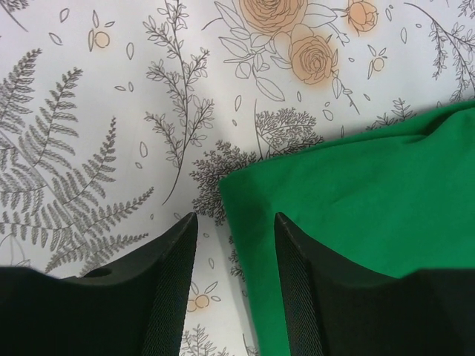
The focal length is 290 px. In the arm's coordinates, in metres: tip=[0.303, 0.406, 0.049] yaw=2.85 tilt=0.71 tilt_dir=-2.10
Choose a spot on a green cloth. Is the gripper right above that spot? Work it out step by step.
Green cloth: pixel (384, 196)
Spot straight below the gripper: (229, 210)
Error right in the image ≈ 0.090 m
Error up in the image ≈ 0.007 m
Image right, in the arm's axes = (cos(yaw), sin(yaw)) = (cos(2.85), sin(2.85)) = (-0.958, 0.287)
Image up, in the arm's axes = (-sin(yaw), cos(yaw)) = (-0.287, -0.958)
Move = error right · image right + error up · image up = 0.090 · (-0.958, 0.287) + 0.007 · (-0.287, -0.958) = (-0.088, 0.019) m
Goal = tip + move = (0.303, 0.406) + (-0.088, 0.019) = (0.215, 0.425) m
Length of the move = √((-0.088)² + 0.019²) = 0.090 m
Lined up (within 0.02 m)? 0.090 ≥ 0.02, so no
